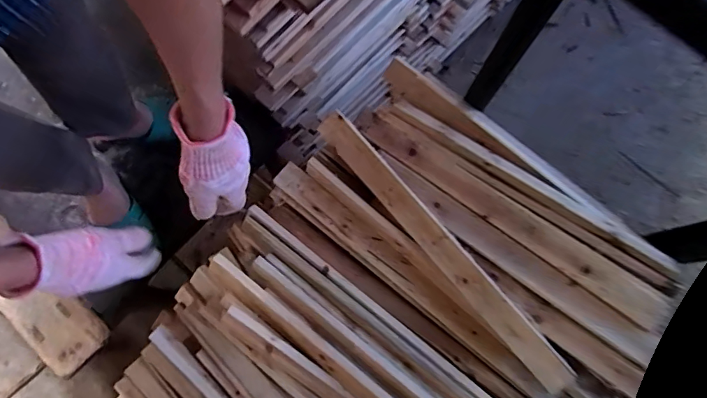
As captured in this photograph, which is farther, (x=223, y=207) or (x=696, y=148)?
(x=696, y=148)

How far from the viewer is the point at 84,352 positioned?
42.01 inches

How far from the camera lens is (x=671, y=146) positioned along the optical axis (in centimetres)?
159.0

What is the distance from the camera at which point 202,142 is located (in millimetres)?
418

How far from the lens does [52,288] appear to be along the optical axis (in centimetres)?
45.4

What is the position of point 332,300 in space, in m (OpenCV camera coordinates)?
(-0.031, 0.155, 0.694)

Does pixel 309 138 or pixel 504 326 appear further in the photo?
pixel 309 138

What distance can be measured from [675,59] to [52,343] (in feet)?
6.97

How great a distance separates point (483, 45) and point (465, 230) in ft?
3.98

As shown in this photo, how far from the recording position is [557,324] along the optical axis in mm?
622

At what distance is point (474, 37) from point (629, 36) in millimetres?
538

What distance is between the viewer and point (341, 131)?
0.66 m

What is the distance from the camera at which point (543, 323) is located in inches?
24.62

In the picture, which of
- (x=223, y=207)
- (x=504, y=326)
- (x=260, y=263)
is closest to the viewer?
(x=223, y=207)

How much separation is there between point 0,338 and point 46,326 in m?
0.58

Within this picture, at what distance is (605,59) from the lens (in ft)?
5.34

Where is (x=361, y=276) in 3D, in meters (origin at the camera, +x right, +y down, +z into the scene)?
(0.013, 0.121, 0.710)

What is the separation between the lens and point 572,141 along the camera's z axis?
1.62 m

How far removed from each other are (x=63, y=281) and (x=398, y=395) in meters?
0.45

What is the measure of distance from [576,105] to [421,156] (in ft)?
4.06

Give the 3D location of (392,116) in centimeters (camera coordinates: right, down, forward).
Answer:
(6.1, -12.8, 71.0)

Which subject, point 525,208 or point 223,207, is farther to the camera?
point 525,208

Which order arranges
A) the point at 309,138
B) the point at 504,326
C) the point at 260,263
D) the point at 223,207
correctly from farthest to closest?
1. the point at 309,138
2. the point at 260,263
3. the point at 504,326
4. the point at 223,207
